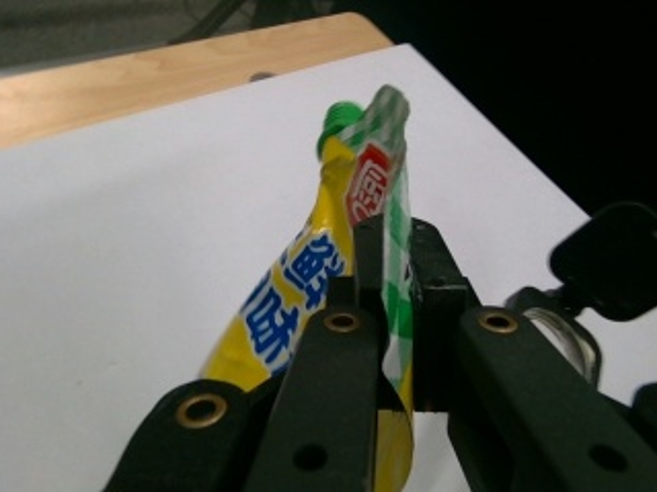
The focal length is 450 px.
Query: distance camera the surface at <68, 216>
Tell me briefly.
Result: In camera coordinates, the surface at <68, 216> has a depth of 28.9 cm.
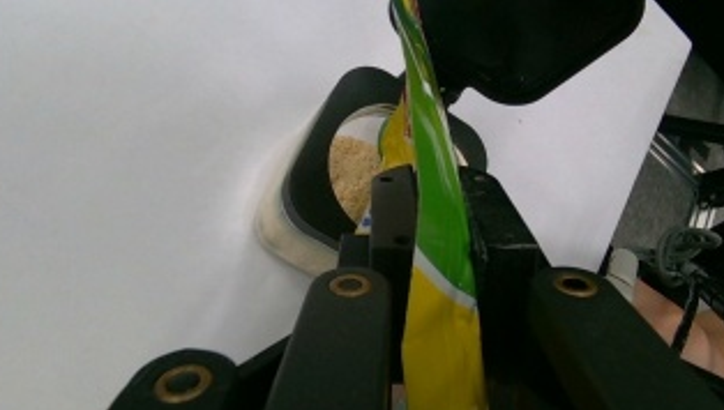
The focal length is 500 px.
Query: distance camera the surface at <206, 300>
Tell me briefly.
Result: In camera coordinates, the surface at <206, 300> has a depth of 24.0 cm.
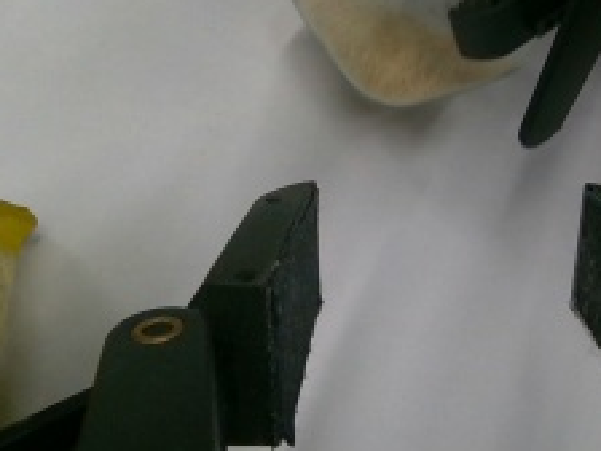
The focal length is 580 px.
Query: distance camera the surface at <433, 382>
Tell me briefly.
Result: In camera coordinates, the surface at <433, 382> has a depth of 16.7 cm.
